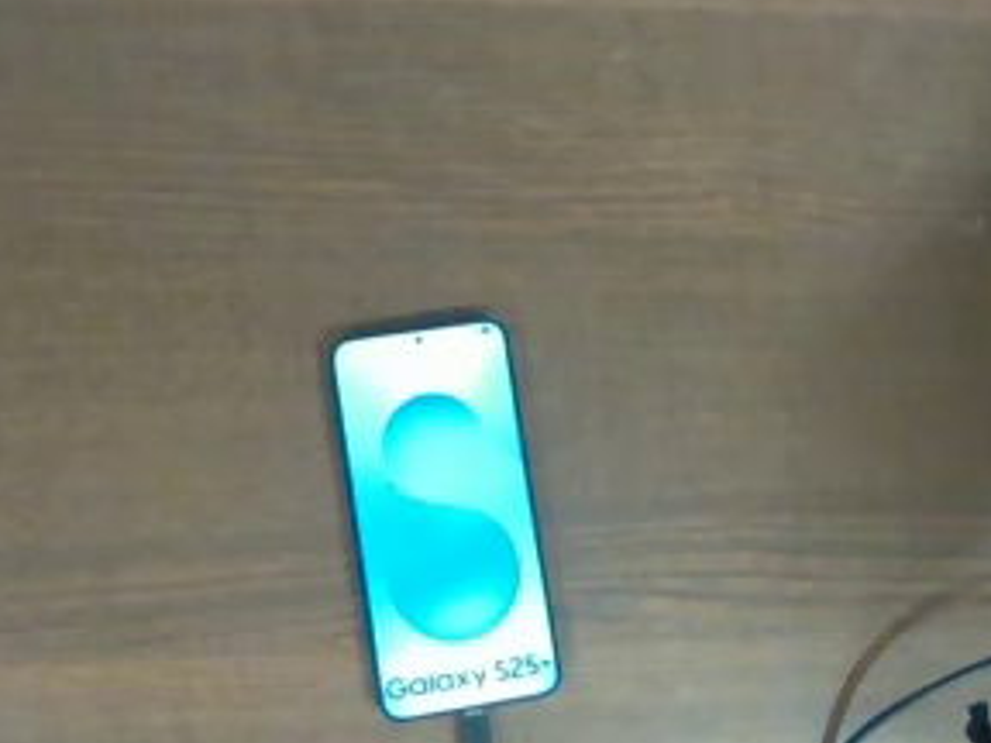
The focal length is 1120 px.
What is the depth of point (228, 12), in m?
0.485
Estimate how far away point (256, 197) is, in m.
0.477
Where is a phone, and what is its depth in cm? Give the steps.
Position in the image: (455, 589)
Endpoints: (412, 322), (473, 706)
Size in the image = √((473 - 412)² + (706 - 322)²) = 389 px
Real size ≈ 16.0 cm
Depth = focal length × real size / size in the image = 1120 × 16.0 / 389 = 46.1 cm
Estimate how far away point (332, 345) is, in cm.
47.4
